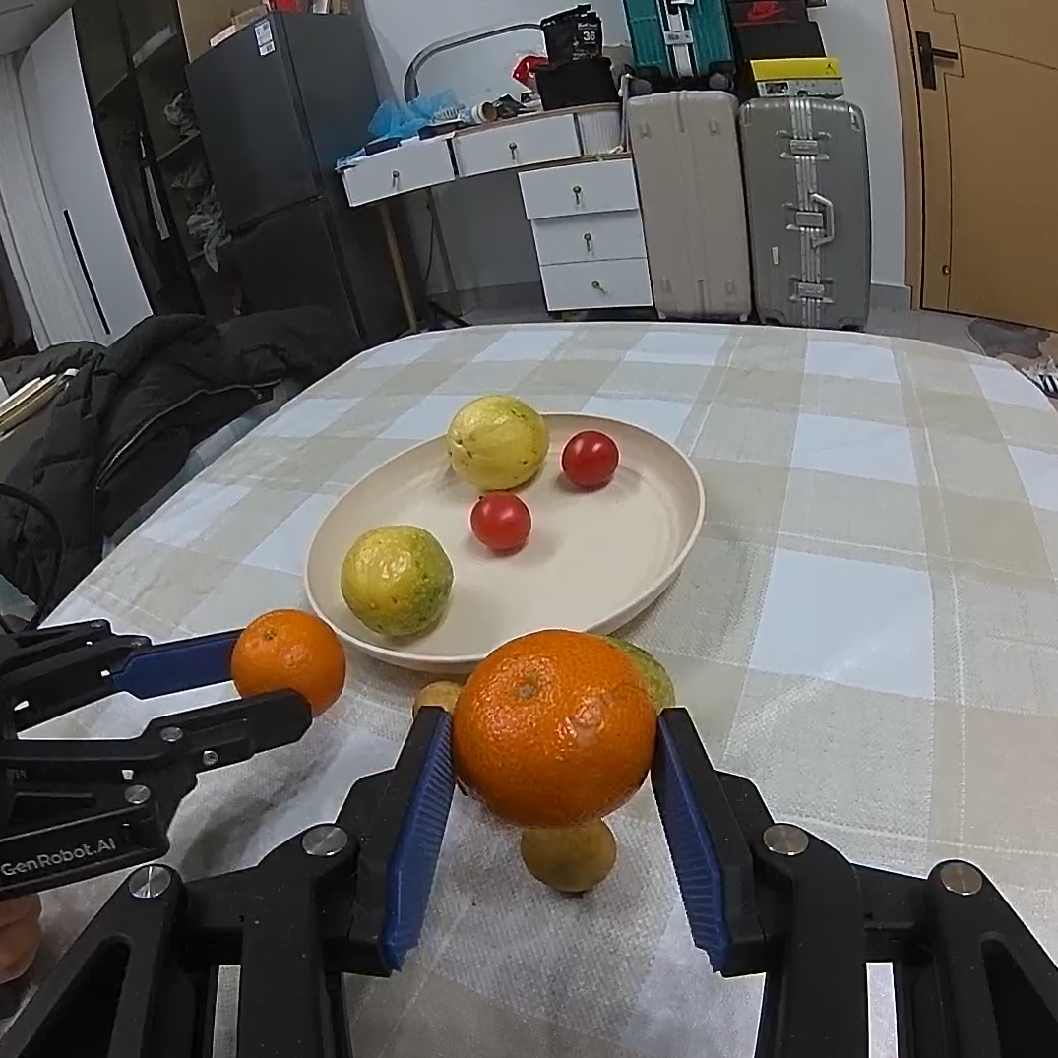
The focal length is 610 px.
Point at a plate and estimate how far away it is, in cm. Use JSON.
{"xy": [597, 558], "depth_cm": 29.0}
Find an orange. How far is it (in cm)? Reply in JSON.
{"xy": [553, 722], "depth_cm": 10.8}
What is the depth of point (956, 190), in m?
1.392
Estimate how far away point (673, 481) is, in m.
0.305
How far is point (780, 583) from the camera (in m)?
0.261
